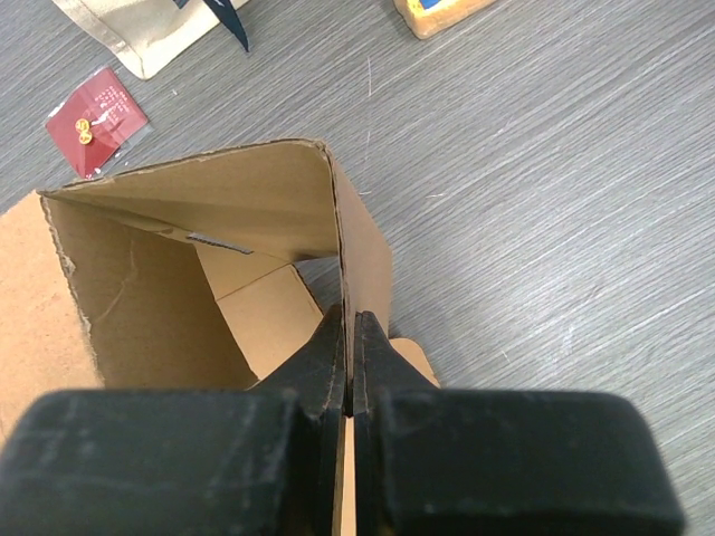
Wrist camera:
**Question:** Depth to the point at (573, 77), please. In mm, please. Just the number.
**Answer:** 282

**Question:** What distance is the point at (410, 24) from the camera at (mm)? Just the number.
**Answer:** 285

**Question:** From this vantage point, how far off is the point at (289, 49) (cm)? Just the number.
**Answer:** 31.0

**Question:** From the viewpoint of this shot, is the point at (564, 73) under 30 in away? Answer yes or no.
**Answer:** Yes.

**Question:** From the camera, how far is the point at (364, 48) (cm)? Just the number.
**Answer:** 30.2

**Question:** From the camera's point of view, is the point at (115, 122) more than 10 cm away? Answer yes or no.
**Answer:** Yes.

